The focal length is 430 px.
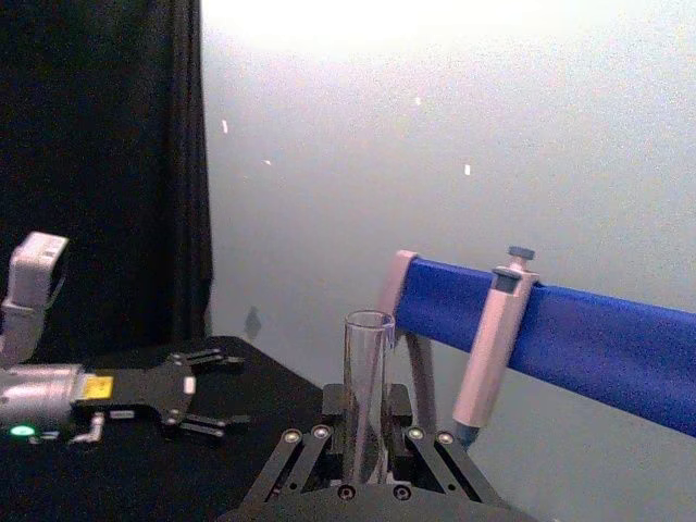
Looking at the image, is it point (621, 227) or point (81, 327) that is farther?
point (81, 327)

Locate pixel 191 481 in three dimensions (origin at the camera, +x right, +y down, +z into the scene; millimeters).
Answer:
(-168, 241, 466)

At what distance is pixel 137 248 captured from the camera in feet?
3.122

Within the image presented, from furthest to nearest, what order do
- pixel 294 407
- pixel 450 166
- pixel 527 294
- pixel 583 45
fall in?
pixel 294 407, pixel 450 166, pixel 583 45, pixel 527 294

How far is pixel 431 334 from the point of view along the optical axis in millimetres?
381

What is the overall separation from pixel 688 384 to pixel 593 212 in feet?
0.618

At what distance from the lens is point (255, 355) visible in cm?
83.6

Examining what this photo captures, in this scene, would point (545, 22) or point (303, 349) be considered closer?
point (545, 22)

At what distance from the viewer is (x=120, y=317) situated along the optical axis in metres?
0.949

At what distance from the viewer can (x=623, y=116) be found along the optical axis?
0.364m

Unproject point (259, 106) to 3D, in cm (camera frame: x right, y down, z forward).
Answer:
(-16.3, -29.4, 80.8)

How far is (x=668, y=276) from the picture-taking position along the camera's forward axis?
1.141 feet

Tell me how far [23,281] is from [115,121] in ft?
2.370

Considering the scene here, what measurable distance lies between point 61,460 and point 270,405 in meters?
0.266

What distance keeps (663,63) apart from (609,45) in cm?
4.8

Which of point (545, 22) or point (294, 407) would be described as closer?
point (545, 22)

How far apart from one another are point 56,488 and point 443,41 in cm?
64.3

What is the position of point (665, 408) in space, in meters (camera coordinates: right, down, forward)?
(0.187, 0.086, 0.248)

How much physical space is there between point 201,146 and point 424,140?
0.630 meters

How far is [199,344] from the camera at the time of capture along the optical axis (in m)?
0.877

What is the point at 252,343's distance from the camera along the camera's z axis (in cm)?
89.0

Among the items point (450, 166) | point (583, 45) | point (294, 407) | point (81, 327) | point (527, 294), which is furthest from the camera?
point (81, 327)

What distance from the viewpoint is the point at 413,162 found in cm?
54.0
